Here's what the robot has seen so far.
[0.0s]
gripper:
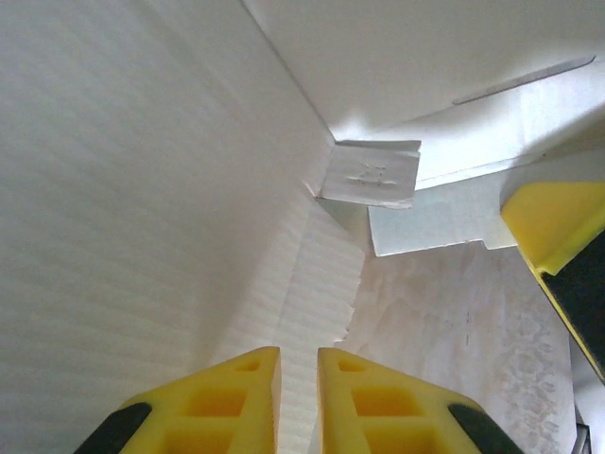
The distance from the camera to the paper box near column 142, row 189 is 3.7 in.
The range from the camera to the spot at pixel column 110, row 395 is 3.4 in.
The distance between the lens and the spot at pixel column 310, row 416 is 5.2 in.
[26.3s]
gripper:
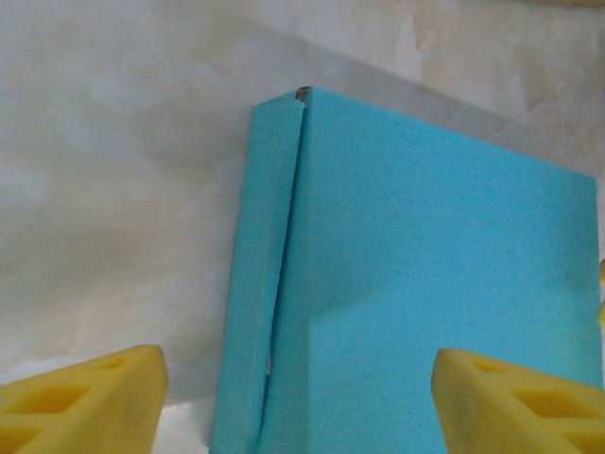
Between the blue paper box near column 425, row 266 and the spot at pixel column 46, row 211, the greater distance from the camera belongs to the blue paper box near column 425, row 266.
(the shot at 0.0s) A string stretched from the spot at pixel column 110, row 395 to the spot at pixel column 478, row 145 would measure 5.5 in.
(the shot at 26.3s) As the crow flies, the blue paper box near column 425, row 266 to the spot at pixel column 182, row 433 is 4.2 in.
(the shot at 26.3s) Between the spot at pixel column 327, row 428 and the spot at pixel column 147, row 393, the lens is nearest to the spot at pixel column 147, row 393.
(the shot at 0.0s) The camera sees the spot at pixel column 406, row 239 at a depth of 6.3 in.
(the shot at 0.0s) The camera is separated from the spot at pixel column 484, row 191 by 5.6 in.
